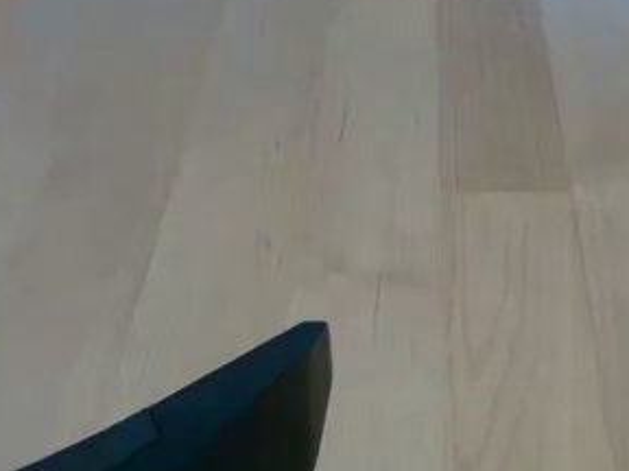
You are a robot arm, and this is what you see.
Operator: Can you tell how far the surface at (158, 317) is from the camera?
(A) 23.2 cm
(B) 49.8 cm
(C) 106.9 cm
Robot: A
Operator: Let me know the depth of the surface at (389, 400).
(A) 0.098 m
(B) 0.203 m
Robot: B
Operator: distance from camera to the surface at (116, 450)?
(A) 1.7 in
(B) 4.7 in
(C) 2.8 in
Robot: C
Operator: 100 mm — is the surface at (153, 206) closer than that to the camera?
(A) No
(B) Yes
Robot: A
